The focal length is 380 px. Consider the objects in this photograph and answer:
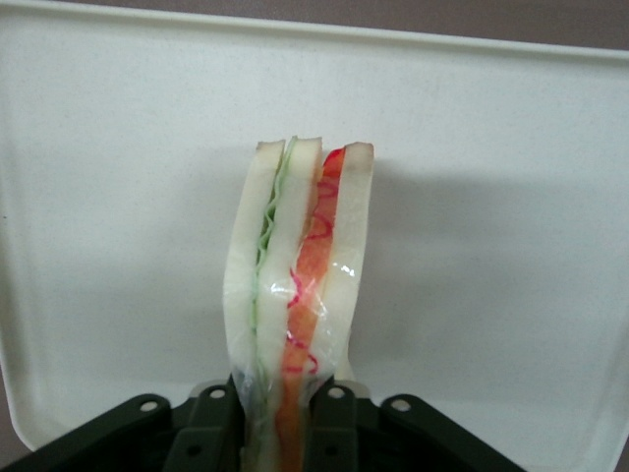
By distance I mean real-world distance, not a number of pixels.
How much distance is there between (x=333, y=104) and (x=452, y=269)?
0.110 metres

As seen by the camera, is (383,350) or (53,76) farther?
(383,350)

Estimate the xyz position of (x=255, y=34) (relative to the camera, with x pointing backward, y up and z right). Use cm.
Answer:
(-18.0, 9.8, -3.0)

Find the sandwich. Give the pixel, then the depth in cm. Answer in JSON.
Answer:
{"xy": [300, 266], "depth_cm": 11.8}

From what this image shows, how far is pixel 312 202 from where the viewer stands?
0.126m

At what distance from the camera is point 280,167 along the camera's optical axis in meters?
0.132

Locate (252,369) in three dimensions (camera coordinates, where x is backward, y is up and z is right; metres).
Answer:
(-0.118, -0.040, -0.020)

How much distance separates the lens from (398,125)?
0.192 m

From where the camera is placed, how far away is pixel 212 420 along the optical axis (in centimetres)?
10.3

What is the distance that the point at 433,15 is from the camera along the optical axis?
17.7cm

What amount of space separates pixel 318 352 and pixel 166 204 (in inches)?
5.18

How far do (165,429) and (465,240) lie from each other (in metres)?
0.169

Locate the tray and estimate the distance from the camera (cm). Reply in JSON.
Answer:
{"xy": [119, 197], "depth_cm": 20.4}

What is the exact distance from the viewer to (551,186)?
0.199 metres

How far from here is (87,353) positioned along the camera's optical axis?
23.3cm

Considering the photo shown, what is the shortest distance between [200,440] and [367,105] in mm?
160

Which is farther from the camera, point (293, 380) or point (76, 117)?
point (76, 117)

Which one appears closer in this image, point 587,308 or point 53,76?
point 53,76

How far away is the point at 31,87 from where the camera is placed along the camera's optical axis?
18.8 centimetres
